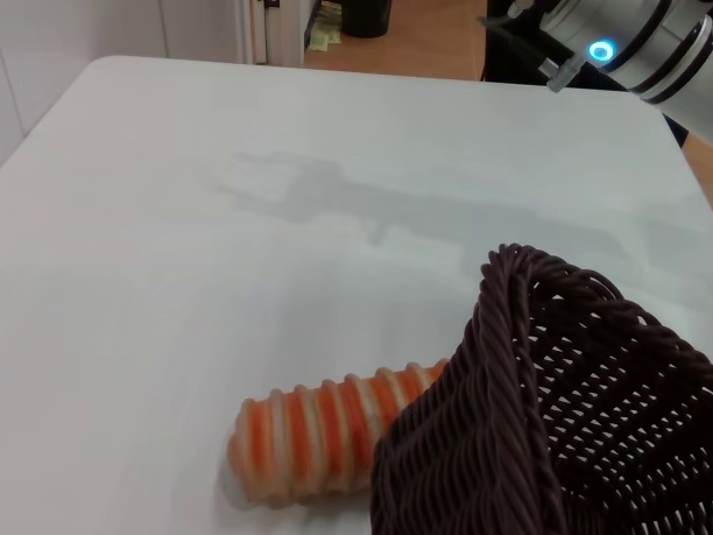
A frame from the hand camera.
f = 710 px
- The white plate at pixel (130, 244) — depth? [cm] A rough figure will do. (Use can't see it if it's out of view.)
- can't see it
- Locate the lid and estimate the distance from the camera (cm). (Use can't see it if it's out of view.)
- can't see it
- What's the camera's distance to the table at pixel (220, 217)? [cm] A rough figure will do. (Use can't see it if it's out of view.)
- 63cm, roughly.
